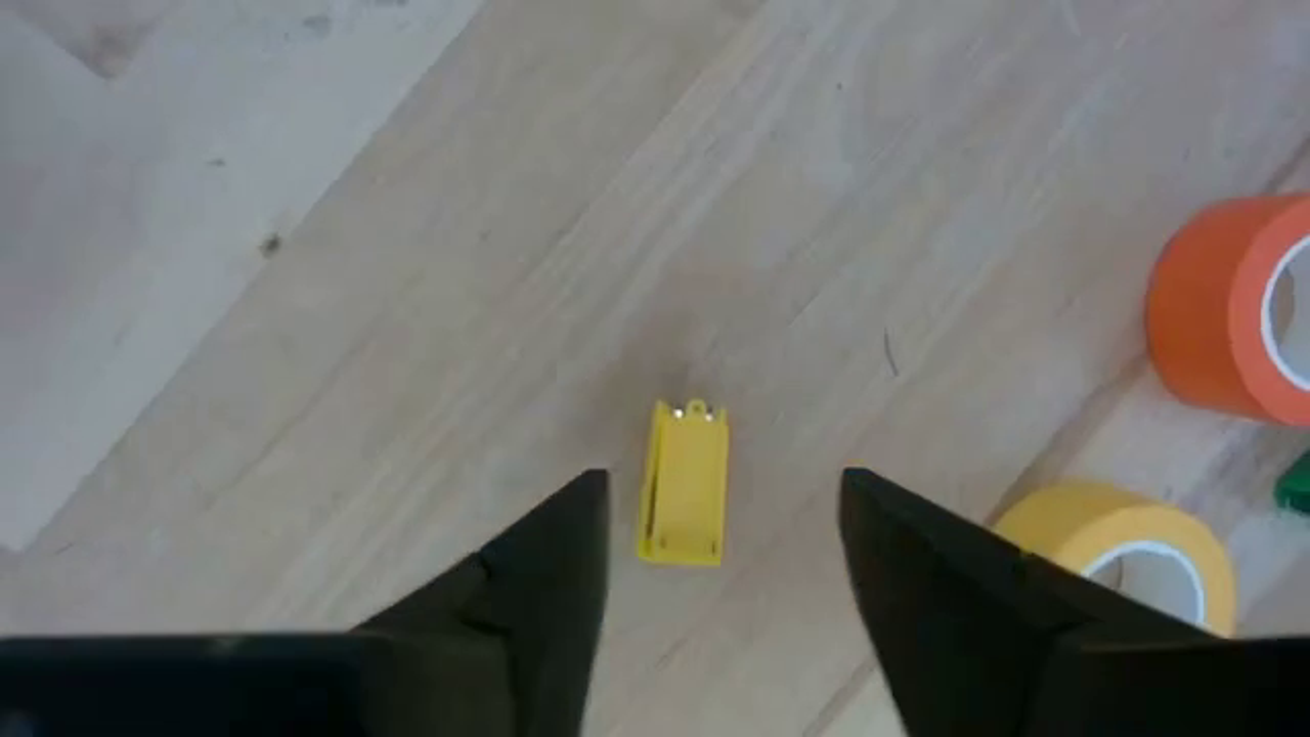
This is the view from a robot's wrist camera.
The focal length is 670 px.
The little yellow stapler measures 20 mm across.
The true length of the little yellow stapler, not its pixel size, is 37 mm.
The camera's distance to the orange tape roll comes out to 163 mm.
The distance from the wooden table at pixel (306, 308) to the orange tape roll at pixel (1229, 308) is 223 mm.
